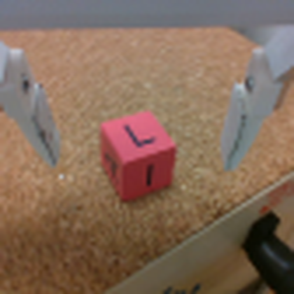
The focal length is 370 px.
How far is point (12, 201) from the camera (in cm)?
21.8
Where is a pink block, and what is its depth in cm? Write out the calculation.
Location: (141, 155)
Endpoints: (138, 113), (138, 194)
Apparent size = 194 − 113 = 81 px
Actual size ≈ 4.8 cm
Distance = focal length × actual size ÷ apparent size = 370 × 4.8 ÷ 81 = 21.9 cm
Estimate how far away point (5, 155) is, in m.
0.242
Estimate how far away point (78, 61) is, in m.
0.324
